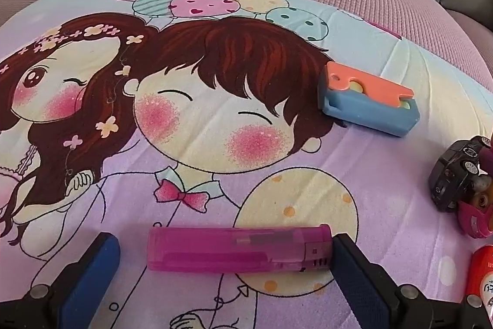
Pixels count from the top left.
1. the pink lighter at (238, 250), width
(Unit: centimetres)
Close to 1.9 cm.
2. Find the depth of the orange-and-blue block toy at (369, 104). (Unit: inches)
5.3 in from the camera.
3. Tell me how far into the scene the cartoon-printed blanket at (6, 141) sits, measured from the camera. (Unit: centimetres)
Roughly 12.9 cm from the viewpoint.
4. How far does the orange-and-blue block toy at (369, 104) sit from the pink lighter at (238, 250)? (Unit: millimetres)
Close to 109 mm.
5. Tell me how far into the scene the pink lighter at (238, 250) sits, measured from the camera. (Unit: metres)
Roughly 0.104 m.
